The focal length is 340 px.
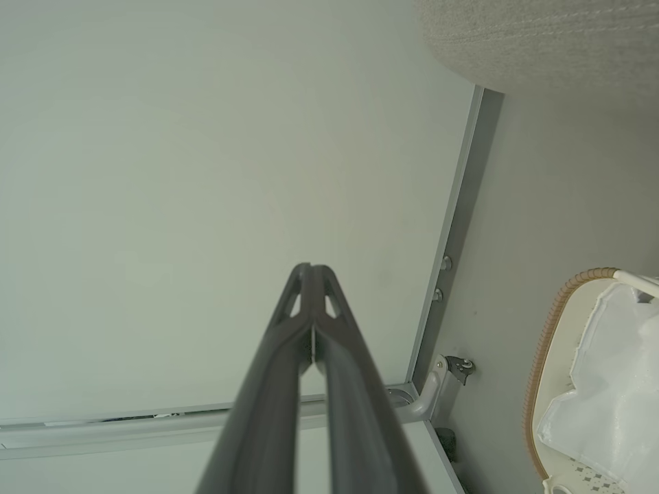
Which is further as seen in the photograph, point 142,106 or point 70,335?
point 70,335

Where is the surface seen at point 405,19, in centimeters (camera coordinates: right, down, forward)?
(12.8, -38.8, 60.3)

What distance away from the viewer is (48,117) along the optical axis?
552mm

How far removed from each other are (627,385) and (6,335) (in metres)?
1.123

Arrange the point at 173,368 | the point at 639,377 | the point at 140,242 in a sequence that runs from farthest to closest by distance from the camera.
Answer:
the point at 173,368 > the point at 140,242 > the point at 639,377

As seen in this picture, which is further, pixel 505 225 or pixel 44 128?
pixel 505 225

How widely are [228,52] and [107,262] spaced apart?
18.95 inches

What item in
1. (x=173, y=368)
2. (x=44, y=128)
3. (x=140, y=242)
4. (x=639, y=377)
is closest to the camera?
(x=639, y=377)

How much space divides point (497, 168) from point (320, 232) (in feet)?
1.339

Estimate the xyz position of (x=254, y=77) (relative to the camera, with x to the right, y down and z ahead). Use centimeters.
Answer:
(-13.3, -30.0, 60.3)

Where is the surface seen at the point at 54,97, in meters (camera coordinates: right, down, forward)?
(-0.471, -0.258, 0.543)

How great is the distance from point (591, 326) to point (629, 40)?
1.088ft

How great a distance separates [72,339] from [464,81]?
3.276ft

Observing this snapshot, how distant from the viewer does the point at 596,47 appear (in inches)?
7.47

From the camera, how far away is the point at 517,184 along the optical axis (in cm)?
71.6

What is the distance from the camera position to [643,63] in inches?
6.83

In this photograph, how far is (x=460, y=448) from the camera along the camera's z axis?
34.50 inches

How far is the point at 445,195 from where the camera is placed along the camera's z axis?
0.757 m

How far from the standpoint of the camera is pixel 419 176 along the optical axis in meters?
0.729

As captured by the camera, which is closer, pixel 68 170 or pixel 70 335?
pixel 68 170

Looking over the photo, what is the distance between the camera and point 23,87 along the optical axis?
1.717 feet

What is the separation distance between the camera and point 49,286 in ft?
2.142

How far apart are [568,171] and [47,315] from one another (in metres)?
1.078
